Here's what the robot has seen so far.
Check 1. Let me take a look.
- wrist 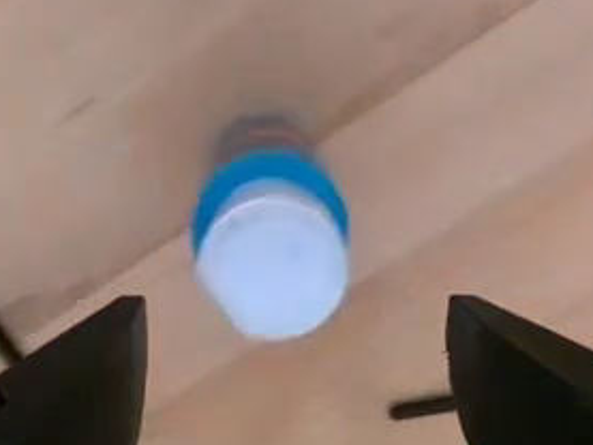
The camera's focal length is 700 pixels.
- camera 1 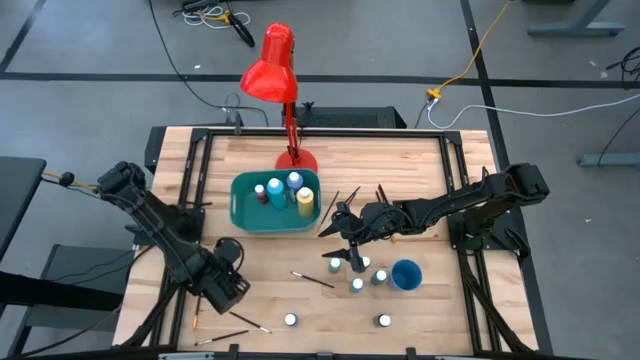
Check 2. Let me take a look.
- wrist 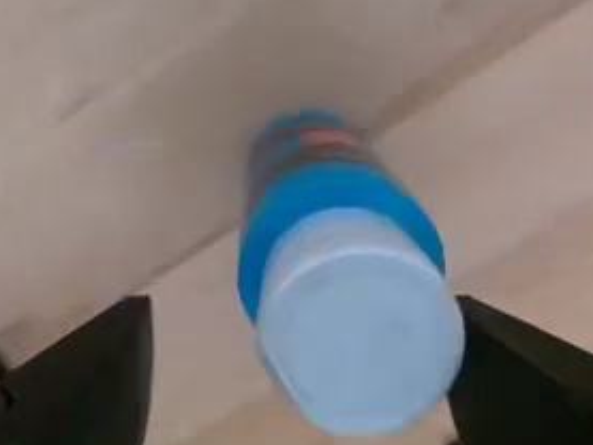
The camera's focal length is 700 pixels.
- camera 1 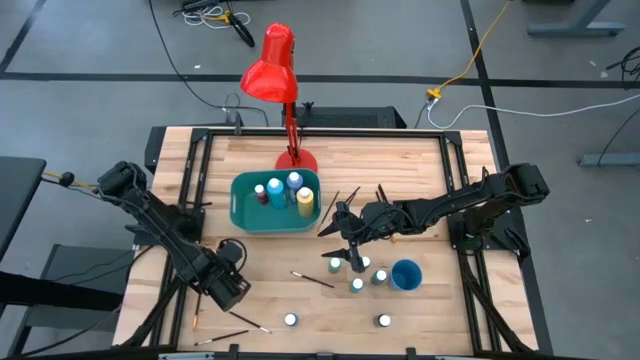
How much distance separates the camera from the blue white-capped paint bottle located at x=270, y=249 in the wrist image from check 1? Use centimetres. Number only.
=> 12.3
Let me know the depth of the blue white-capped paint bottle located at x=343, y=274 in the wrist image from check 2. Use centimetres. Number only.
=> 8.9
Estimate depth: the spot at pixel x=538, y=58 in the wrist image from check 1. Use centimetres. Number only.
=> 21.6
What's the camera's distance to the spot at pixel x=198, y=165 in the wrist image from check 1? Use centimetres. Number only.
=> 21.7
